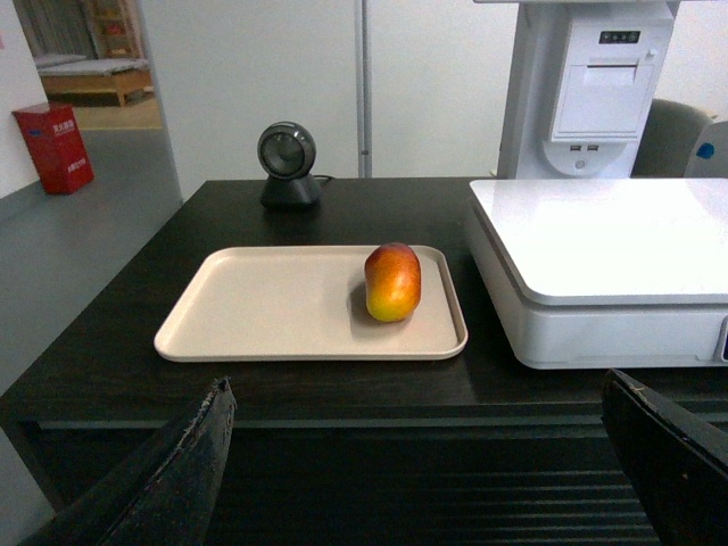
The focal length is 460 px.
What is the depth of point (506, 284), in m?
0.419
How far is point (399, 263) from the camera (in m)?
0.469
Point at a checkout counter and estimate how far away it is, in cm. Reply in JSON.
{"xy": [340, 394], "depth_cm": 39.3}
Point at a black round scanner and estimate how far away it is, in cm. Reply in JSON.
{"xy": [287, 164], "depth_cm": 72.7}
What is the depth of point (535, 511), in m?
0.431
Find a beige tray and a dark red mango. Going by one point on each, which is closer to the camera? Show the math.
Beige tray: pixel (262, 307), depth ≈ 50.0 cm
Dark red mango: pixel (391, 282), depth ≈ 45.1 cm
Comparison: 45.1 < 50.0
Closer: dark red mango
